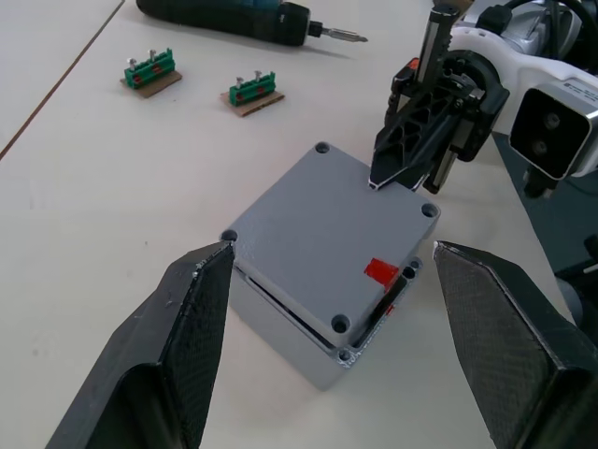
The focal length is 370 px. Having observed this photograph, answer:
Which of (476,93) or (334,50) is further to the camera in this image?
(334,50)

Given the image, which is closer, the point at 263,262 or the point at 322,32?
the point at 263,262

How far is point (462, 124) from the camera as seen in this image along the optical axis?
20.1 centimetres

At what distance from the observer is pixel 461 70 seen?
202 mm

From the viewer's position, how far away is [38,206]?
0.22m

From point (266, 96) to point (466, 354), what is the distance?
0.916ft

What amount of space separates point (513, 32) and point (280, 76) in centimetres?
19.1

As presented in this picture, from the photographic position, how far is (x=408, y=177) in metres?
0.19

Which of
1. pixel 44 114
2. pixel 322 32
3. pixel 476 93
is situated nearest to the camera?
pixel 476 93

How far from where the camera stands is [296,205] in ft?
0.57

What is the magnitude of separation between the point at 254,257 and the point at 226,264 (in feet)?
0.21

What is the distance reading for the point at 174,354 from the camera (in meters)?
0.06

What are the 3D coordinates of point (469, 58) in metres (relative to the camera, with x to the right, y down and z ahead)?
(0.095, -0.092, 0.204)

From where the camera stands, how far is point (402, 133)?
18.6 centimetres

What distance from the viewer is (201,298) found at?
74mm

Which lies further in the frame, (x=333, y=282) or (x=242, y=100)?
(x=242, y=100)

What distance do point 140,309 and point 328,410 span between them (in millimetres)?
150

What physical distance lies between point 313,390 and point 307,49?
32.8 cm

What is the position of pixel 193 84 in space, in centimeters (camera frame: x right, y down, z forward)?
(-9.0, -11.7, 31.2)

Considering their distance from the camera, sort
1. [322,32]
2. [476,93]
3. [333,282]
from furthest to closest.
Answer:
[322,32] > [476,93] > [333,282]

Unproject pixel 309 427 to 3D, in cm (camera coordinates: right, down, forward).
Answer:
(0.5, 10.1, 17.9)

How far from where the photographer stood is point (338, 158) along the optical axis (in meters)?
0.19

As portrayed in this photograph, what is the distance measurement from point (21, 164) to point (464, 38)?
0.920ft
